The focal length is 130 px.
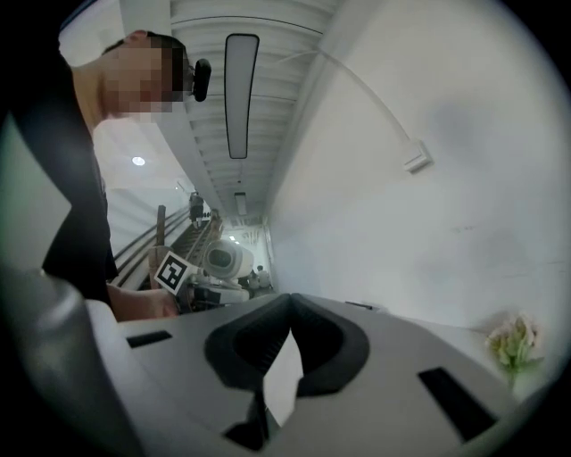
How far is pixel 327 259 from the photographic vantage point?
0.967m

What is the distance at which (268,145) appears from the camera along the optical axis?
1727 millimetres

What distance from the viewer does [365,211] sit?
1.966ft

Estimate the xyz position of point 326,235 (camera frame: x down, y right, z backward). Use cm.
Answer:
(6.2, 28.0, -95.5)

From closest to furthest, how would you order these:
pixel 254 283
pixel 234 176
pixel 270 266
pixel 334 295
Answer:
pixel 334 295 < pixel 234 176 < pixel 270 266 < pixel 254 283

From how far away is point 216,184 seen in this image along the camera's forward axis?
2420 millimetres

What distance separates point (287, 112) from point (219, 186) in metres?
1.918

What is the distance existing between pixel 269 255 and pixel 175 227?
2.986m

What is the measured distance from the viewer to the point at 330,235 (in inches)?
35.79

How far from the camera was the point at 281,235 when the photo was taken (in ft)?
7.446

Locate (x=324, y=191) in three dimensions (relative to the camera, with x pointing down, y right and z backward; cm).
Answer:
(-25.1, 25.6, -92.6)

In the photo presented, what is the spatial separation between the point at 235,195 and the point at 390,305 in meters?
2.560

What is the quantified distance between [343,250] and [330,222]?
0.693ft

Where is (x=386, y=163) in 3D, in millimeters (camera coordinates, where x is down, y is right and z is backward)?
(-255, 399, -446)

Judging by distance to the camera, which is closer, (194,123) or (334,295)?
(334,295)

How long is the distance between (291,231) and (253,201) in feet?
7.215

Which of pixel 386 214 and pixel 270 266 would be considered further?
pixel 270 266

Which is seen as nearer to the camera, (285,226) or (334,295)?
(334,295)

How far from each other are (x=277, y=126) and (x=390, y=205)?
5.281ft

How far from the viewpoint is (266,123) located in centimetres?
137.1

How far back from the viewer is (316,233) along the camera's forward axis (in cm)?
110.5

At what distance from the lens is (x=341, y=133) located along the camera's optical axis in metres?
0.660

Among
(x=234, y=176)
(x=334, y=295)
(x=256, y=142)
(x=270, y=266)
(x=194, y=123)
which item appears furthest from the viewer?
(x=270, y=266)
